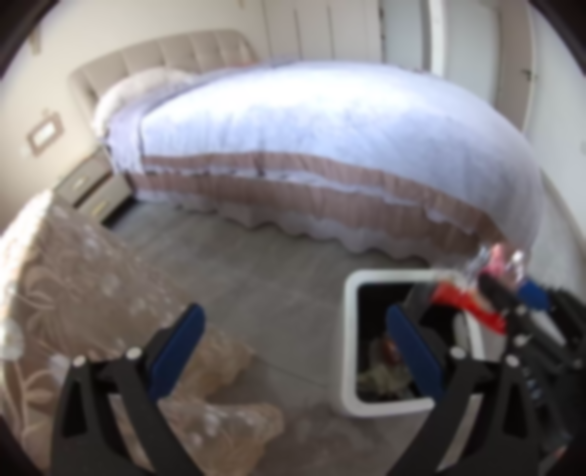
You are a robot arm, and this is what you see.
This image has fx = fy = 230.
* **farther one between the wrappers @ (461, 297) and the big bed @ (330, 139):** the big bed
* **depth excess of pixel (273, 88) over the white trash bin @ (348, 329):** 19cm
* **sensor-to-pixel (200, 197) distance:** 84cm
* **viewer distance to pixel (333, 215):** 61cm
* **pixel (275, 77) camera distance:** 60cm
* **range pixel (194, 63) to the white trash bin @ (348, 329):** 214cm
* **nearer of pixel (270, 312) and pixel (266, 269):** pixel (270, 312)
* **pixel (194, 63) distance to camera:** 129cm
